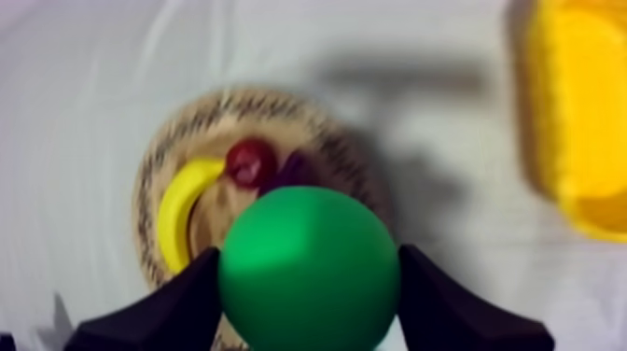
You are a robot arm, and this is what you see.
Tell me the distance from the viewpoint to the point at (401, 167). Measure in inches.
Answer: The depth is 13.1 in.
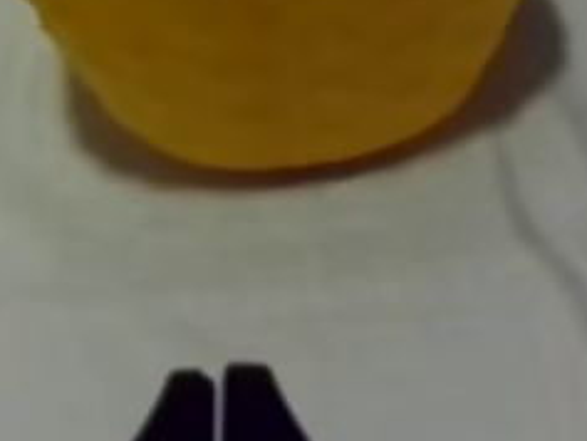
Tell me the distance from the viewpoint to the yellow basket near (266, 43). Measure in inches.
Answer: The depth is 10.4 in.
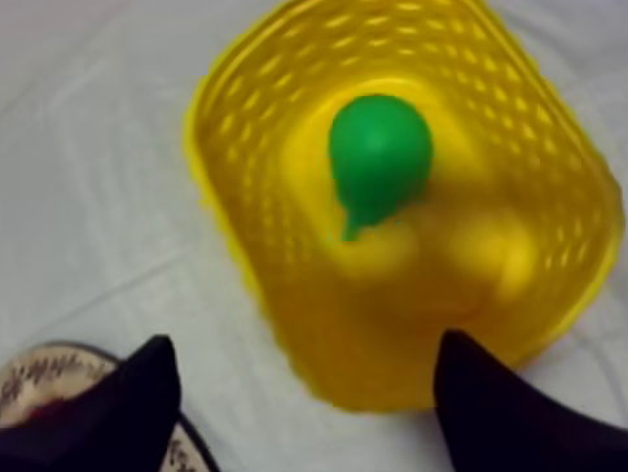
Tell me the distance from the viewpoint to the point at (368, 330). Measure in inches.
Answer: The depth is 12.4 in.
